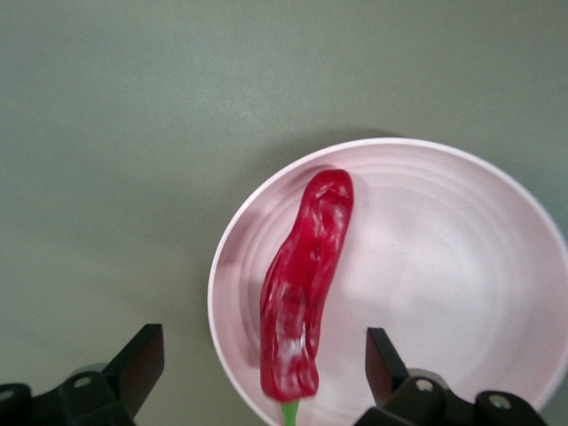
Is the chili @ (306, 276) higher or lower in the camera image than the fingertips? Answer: Higher.
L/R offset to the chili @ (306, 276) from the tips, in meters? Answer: Right 0.02 meters.
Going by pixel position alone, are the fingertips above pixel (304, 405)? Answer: Yes.
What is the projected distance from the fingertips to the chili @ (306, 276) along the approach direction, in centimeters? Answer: 2 centimeters.
